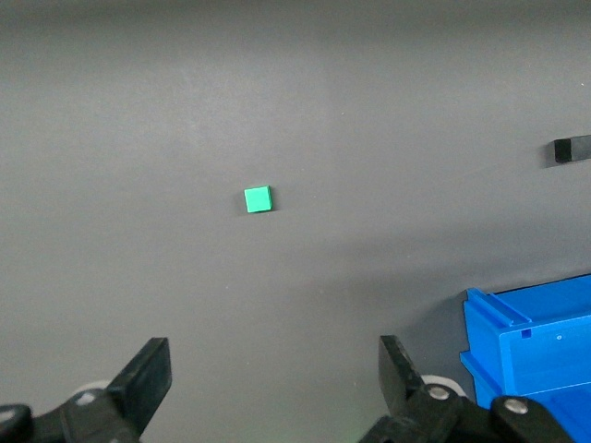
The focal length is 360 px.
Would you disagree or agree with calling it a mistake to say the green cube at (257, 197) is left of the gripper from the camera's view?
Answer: disagree
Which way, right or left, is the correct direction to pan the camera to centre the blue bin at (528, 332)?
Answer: right
